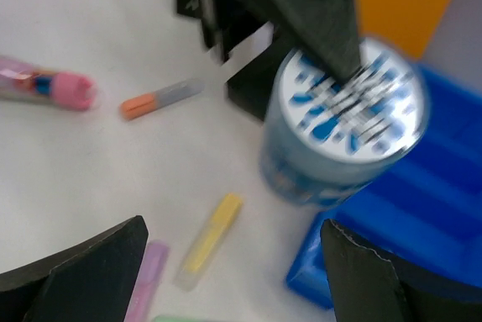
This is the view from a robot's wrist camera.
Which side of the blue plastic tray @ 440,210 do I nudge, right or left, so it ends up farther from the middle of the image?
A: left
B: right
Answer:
A
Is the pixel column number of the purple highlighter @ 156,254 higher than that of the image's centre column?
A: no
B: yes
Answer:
A
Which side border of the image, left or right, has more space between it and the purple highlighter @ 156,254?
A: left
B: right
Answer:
B
